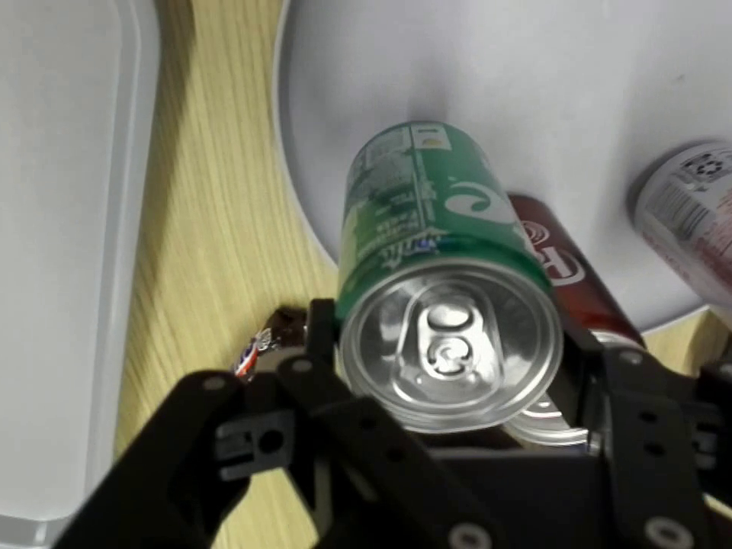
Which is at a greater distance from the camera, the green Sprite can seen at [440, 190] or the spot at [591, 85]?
The spot at [591, 85]
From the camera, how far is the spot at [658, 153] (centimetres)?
About 26.7 centimetres
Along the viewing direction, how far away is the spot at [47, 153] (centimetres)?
About 25.0 centimetres
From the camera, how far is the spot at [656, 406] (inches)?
About 3.9 inches
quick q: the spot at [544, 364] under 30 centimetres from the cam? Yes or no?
Yes
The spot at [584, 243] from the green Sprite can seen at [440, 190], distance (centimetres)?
About 15.8 centimetres
